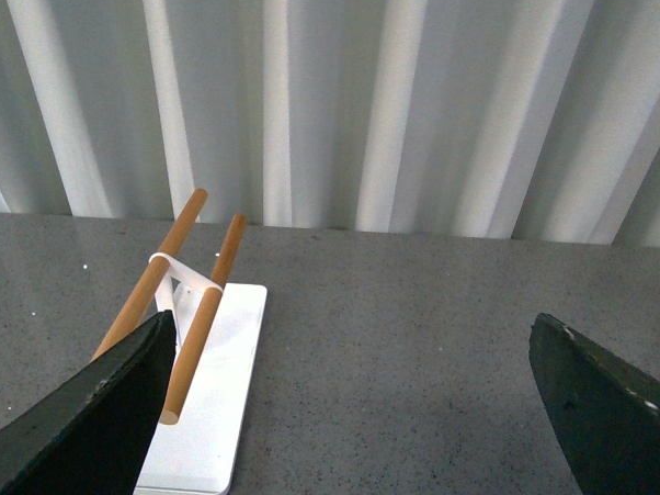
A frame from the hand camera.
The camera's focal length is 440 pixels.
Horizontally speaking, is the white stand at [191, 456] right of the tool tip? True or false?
False
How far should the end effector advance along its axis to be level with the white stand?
Approx. 5.7 inches
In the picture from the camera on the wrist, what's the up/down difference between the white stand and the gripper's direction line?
10.5 inches down
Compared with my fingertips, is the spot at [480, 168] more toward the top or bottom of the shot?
Top
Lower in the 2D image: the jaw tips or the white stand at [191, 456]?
The white stand at [191, 456]
